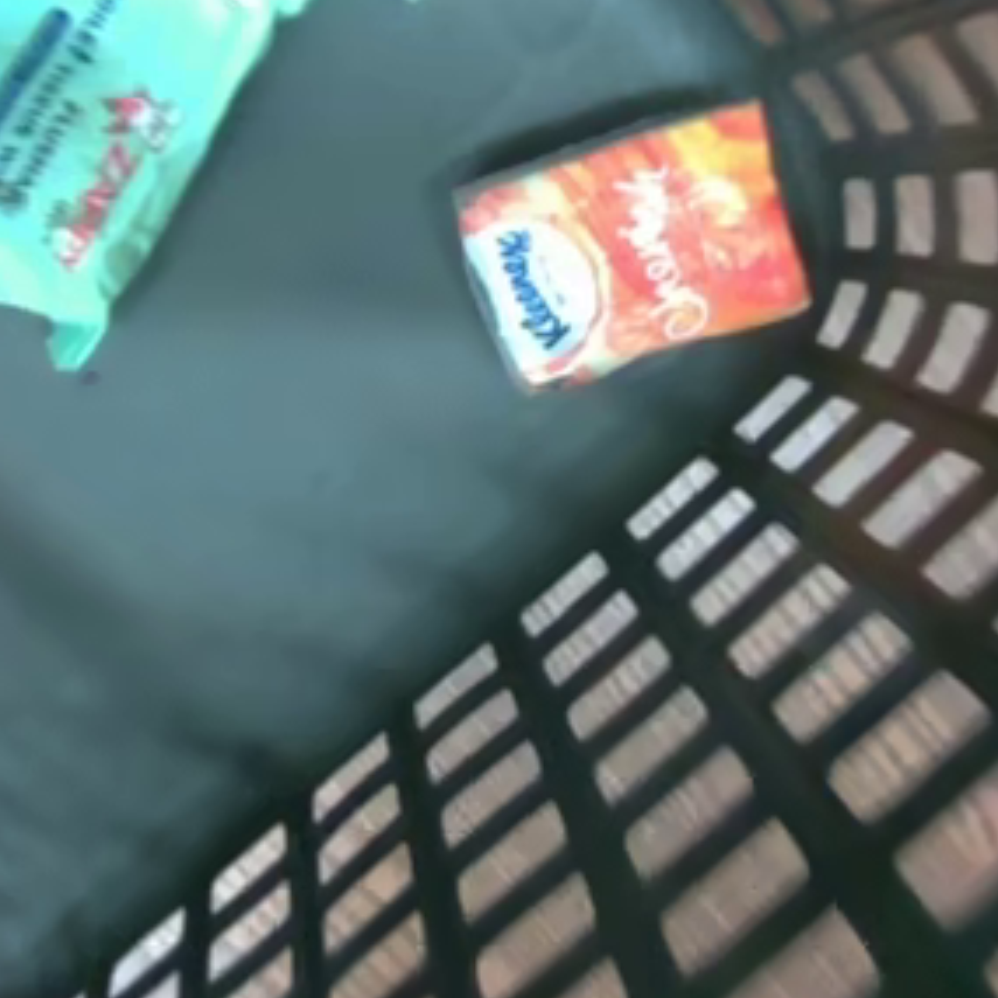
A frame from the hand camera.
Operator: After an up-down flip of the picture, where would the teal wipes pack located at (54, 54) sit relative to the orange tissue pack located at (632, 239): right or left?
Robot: Left
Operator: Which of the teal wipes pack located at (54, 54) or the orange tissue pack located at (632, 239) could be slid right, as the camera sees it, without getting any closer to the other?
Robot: The orange tissue pack
